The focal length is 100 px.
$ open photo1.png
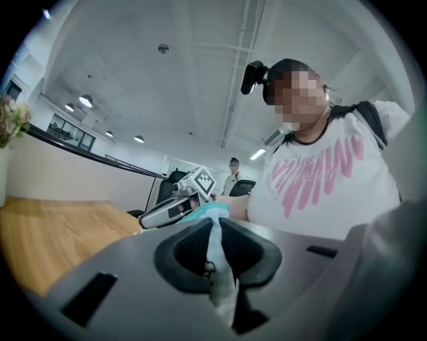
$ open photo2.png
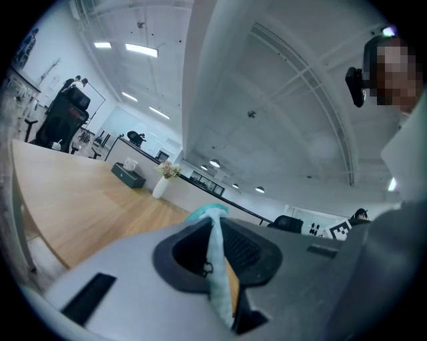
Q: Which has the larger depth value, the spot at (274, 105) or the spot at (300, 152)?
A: spot at (300, 152)
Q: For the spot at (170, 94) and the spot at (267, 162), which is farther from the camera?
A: spot at (267, 162)
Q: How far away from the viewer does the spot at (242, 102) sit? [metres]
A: 2.54
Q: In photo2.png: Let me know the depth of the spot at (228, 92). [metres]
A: 2.42
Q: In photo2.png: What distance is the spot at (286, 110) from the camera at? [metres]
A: 2.04
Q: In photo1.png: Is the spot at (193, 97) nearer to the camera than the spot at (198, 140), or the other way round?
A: spot at (193, 97)
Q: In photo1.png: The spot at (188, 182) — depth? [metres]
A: 0.23
